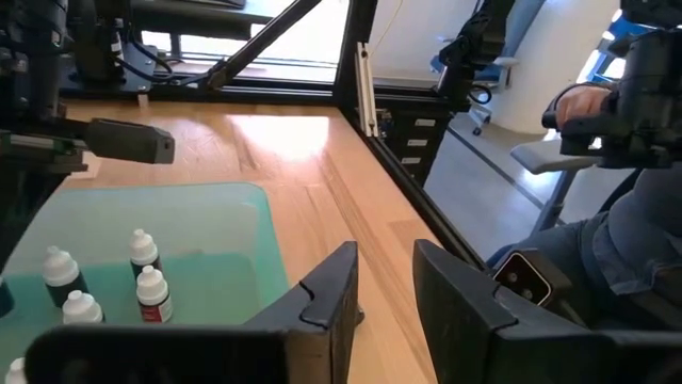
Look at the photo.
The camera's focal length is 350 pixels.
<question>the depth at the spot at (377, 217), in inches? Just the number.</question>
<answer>15</answer>
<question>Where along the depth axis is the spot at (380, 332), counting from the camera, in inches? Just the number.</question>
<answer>11</answer>
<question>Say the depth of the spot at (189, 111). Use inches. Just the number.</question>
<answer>19</answer>
